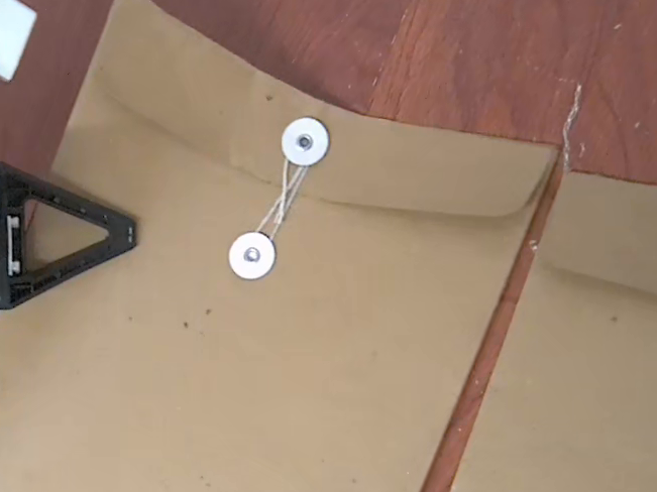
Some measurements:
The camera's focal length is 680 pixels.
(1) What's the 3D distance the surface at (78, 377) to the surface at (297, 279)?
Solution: 0.136 m.
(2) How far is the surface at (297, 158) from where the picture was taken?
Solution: 0.381 m.
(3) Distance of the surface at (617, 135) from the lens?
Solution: 0.356 m.
